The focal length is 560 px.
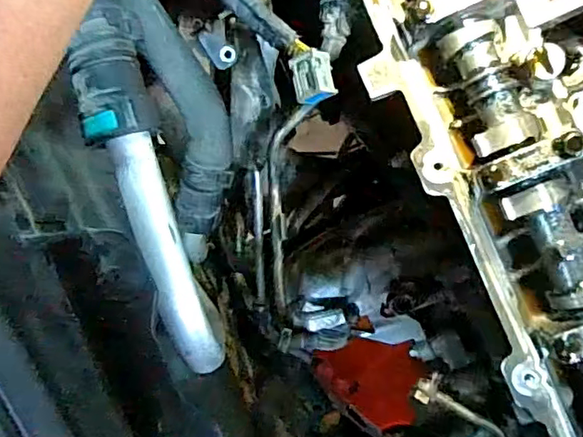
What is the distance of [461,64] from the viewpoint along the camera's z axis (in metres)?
0.309

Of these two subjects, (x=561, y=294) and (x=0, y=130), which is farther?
(x=561, y=294)

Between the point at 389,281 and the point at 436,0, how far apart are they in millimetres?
385

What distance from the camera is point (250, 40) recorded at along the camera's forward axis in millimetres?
456

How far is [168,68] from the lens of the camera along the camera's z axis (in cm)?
29.3

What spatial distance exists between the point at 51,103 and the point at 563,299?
10.77 inches

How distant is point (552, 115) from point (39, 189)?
274 mm

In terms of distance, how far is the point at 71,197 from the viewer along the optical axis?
0.763 ft

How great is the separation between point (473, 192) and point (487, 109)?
4.7 cm

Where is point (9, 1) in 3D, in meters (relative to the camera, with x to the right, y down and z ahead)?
(-0.055, -0.042, 0.108)

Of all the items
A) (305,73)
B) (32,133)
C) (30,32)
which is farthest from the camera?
(305,73)

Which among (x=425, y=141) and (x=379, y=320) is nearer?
(x=425, y=141)

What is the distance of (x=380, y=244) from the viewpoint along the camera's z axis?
24.67 inches

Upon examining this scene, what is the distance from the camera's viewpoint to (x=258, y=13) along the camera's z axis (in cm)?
34.2

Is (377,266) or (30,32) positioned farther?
(377,266)

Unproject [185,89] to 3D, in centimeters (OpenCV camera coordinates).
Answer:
(-5.7, -6.9, 29.8)

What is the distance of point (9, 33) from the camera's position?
111mm

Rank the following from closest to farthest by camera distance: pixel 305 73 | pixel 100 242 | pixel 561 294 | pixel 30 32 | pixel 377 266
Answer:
pixel 30 32
pixel 100 242
pixel 561 294
pixel 305 73
pixel 377 266

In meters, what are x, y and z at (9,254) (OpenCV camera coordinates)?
(-0.091, 0.012, 0.179)

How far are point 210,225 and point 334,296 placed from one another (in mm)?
314

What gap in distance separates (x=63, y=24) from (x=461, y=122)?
0.836 ft

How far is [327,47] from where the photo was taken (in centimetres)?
34.9

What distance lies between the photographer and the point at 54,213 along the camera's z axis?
214 mm
